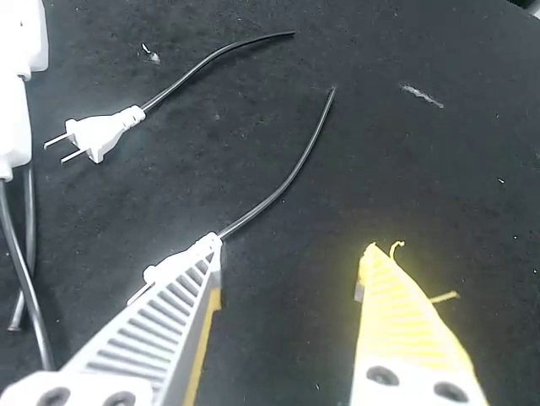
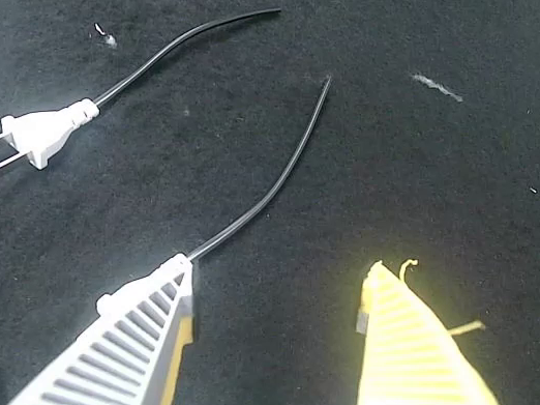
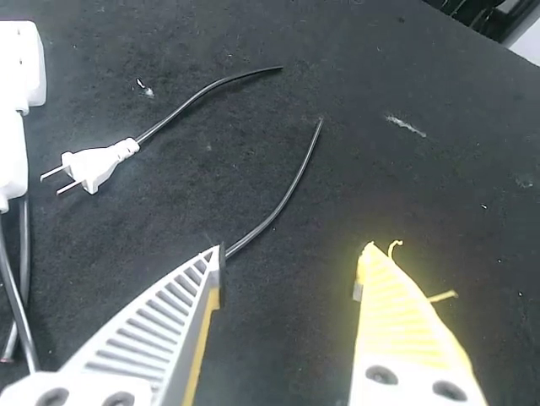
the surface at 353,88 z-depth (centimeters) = 30.1
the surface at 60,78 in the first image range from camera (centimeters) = 21.8
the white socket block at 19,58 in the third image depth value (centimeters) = 21.7
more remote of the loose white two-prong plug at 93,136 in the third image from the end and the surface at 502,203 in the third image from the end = surface at 502,203 in the third image from the end
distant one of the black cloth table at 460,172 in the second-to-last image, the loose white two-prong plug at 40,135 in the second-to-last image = black cloth table
